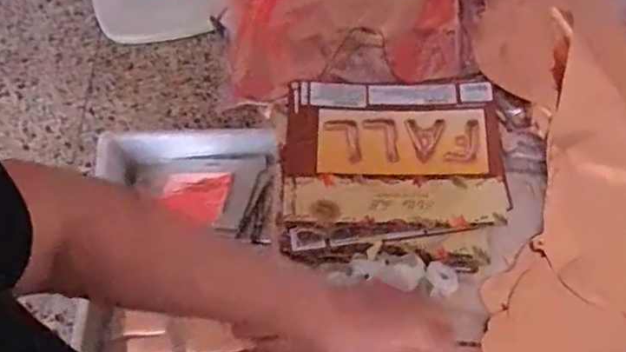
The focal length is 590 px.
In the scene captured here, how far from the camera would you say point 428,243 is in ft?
1.81

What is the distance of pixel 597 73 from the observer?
0.61 m

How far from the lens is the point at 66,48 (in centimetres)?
150.2

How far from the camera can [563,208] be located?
0.58 metres

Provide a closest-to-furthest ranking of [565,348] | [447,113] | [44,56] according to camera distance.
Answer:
1. [565,348]
2. [447,113]
3. [44,56]

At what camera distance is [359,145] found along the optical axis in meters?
0.59

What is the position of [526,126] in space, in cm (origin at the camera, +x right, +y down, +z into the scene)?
(22.6, -5.2, 60.7)

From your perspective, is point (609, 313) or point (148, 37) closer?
point (609, 313)

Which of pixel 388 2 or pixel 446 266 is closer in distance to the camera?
pixel 446 266

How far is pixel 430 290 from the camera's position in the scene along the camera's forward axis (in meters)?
0.55

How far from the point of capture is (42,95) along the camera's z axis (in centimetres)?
145.2

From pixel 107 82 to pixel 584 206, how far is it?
3.967 ft

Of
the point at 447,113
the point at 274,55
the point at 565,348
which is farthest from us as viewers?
the point at 274,55

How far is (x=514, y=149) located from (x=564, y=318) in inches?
7.25

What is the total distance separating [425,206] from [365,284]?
0.309ft

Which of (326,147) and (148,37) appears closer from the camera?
(326,147)

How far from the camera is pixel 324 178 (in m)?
0.57

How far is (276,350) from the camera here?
0.54 m

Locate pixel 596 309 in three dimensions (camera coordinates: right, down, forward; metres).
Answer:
(0.276, 0.129, 0.536)

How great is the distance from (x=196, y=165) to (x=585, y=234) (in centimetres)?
77.6

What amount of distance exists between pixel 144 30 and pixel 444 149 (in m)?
1.13

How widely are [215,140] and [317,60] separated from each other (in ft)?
1.64

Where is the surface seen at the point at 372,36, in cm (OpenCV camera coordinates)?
(7.3, -16.1, 70.1)
